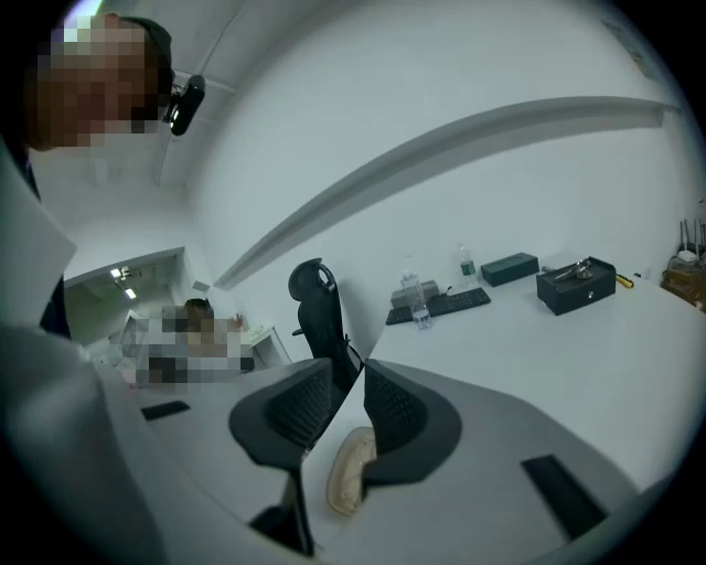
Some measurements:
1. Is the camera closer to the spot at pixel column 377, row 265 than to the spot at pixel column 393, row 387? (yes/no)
no
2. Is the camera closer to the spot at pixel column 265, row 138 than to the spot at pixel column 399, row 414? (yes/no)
no
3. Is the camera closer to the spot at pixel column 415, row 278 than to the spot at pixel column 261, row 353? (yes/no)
yes
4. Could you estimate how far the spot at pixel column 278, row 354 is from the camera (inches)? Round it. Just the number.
67
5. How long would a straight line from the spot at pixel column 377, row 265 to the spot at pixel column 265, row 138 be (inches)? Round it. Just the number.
46
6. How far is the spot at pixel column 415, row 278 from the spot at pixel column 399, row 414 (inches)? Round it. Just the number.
20
